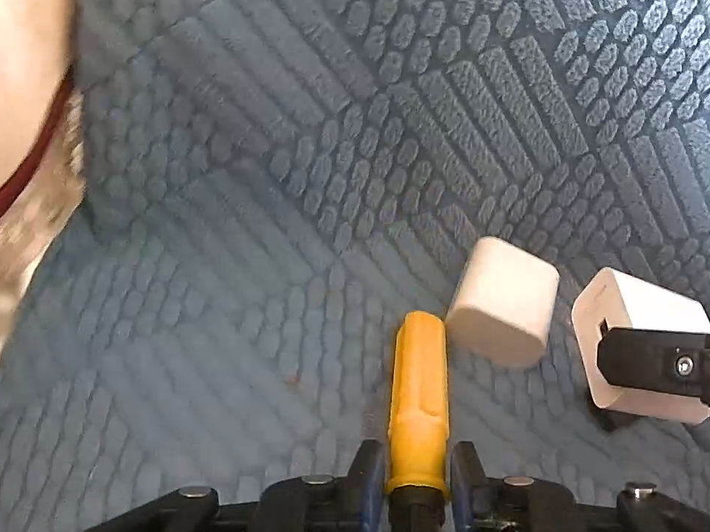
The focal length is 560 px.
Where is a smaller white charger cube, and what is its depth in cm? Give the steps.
Location: (499, 316)
Opposite edges: (485, 356), (529, 254)
Span in pixels = √((529 - 485)² + (356 - 254)²) = 111 px
Physical span ≈ 4.7 cm
Depth = focal length · physical span / span in pixels = 560 · 4.7 / 111 = 23.7 cm
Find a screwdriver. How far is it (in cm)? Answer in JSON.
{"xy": [417, 433], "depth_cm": 15.2}
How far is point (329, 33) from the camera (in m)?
0.17
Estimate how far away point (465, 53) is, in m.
0.18
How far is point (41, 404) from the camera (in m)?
0.16
